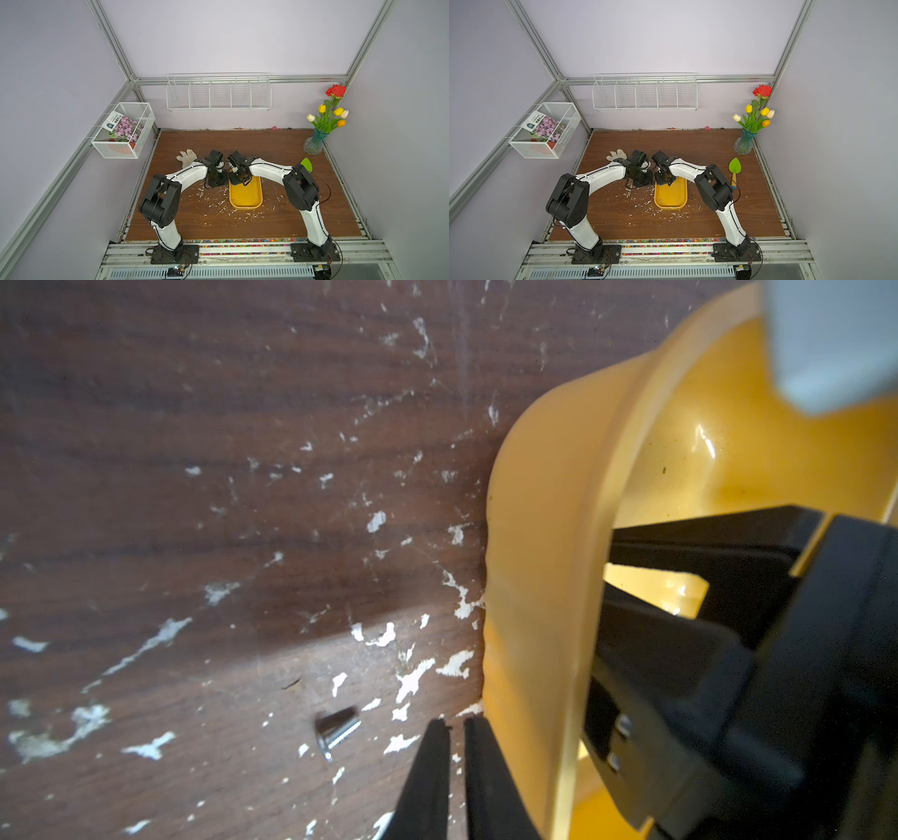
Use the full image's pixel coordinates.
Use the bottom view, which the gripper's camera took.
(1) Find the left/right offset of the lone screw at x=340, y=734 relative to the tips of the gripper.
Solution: left by 4.3 cm
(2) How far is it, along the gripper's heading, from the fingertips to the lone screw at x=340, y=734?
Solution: 1.7 cm
